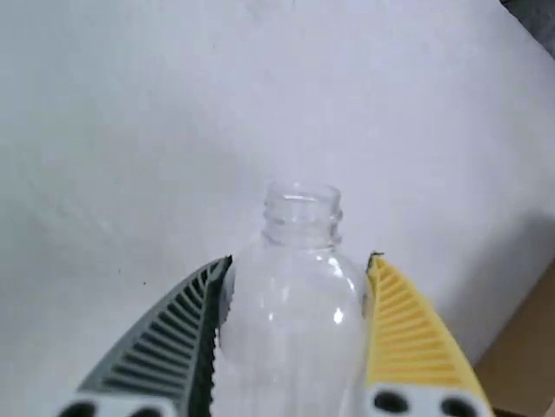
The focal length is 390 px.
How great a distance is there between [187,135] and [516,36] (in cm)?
28.8

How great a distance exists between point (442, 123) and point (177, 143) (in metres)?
0.176

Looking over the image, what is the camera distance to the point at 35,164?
181 millimetres

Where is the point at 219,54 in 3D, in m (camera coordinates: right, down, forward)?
(-0.034, -0.090, 0.232)

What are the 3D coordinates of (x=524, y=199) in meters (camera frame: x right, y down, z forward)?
(0.167, -0.006, 0.266)

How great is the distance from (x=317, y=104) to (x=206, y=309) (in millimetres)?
171

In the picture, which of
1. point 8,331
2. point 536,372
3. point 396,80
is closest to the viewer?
point 8,331

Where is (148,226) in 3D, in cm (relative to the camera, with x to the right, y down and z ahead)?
(-6.2, 0.9, 18.8)

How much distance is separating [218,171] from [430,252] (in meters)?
0.131

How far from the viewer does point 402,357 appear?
88 mm

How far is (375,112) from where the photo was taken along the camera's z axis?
9.96 inches

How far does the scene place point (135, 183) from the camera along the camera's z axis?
192 mm

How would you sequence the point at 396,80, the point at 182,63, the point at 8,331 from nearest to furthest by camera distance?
the point at 8,331 → the point at 182,63 → the point at 396,80

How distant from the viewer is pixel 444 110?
27.1cm

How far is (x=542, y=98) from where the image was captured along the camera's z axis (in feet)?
1.005

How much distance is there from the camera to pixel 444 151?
259mm

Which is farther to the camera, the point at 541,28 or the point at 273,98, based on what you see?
the point at 541,28

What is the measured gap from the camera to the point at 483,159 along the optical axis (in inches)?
10.50

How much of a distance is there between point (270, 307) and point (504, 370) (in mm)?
167

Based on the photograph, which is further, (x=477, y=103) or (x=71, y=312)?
(x=477, y=103)

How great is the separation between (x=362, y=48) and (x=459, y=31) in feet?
0.305

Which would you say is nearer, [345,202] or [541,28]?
[345,202]

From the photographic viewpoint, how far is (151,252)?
0.184 meters
